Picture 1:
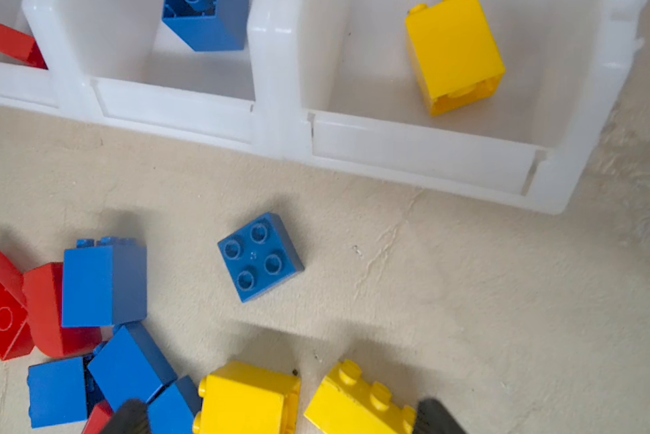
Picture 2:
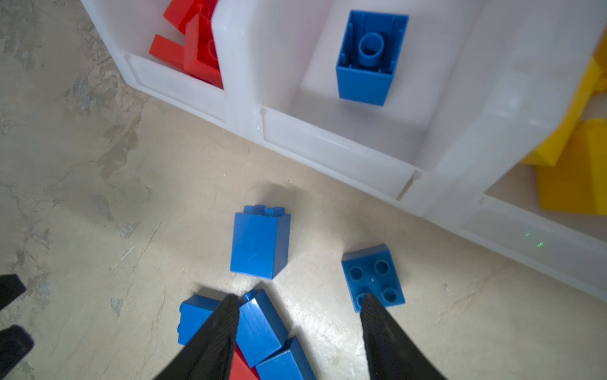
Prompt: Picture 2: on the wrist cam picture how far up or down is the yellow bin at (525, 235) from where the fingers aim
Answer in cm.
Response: About 2.3 cm up.

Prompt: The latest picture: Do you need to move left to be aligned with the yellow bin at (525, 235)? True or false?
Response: false

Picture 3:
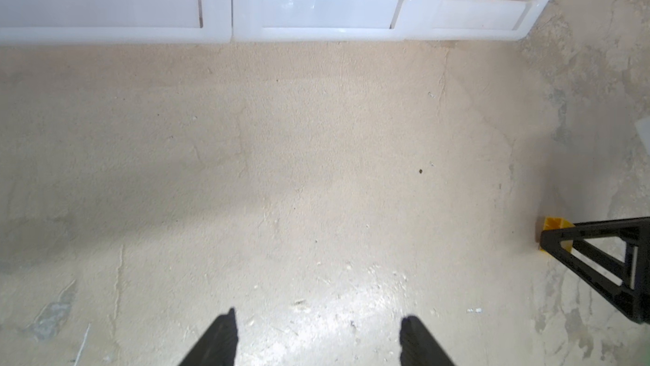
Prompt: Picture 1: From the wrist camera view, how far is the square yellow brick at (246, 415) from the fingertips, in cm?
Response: The gap is 12.8 cm.

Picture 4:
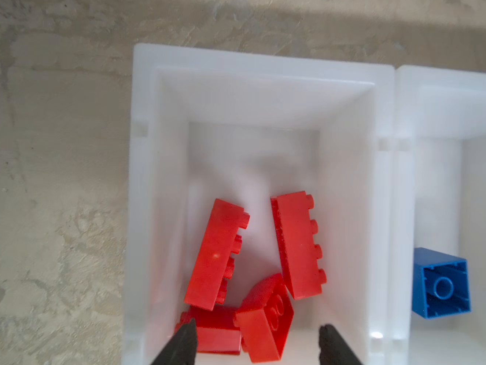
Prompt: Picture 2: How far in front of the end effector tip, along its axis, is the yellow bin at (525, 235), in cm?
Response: 1.8 cm more.

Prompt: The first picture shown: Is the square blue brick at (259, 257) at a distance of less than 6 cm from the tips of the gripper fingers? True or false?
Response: false

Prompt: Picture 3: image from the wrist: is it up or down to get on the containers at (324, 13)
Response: Up, as the camera sees it.

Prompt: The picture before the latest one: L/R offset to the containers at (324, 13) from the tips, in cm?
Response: 0.4 cm right, roughly.

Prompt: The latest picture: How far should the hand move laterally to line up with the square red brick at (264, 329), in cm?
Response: 0.4 cm right, roughly.

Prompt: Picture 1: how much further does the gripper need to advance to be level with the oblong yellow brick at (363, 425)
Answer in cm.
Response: 6.5 cm from the fingertips.

